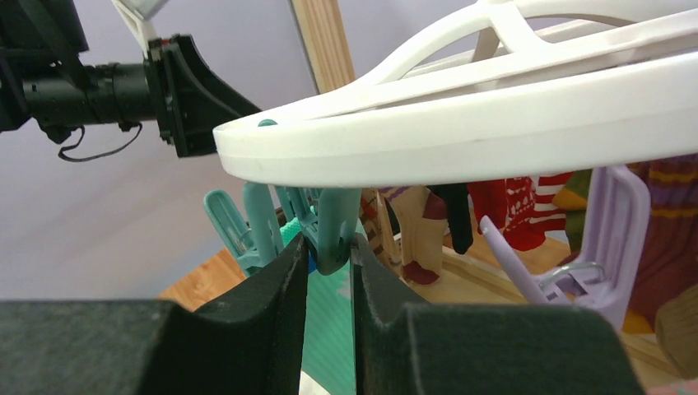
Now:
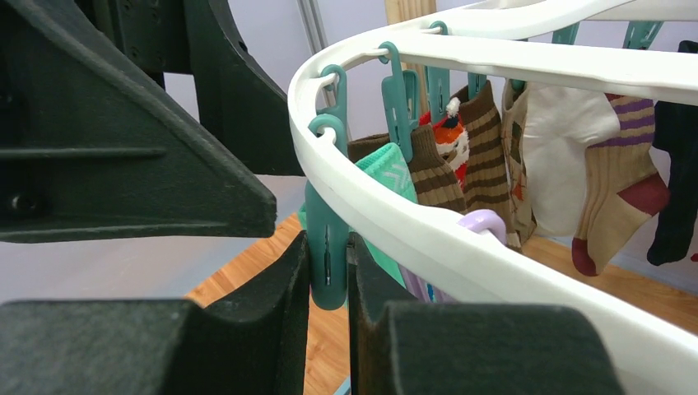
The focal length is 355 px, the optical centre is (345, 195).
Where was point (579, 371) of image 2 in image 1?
on the gripper
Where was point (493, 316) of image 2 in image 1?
on the gripper
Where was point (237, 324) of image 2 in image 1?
on the gripper
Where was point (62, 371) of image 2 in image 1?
on the gripper
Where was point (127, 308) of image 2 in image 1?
on the gripper
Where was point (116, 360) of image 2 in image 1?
on the gripper
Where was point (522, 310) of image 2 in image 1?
on the gripper
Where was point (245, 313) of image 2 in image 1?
on the gripper
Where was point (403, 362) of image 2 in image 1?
on the gripper
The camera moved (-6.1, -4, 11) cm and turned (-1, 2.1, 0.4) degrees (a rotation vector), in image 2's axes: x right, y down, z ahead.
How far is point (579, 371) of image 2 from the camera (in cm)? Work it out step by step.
Same point in image 1: it moves with the camera, so can't triangulate
Depth ≈ 3.0 cm
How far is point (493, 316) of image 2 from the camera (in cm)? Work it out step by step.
Same point in image 1: it moves with the camera, so can't triangulate
Depth ≈ 3.4 cm
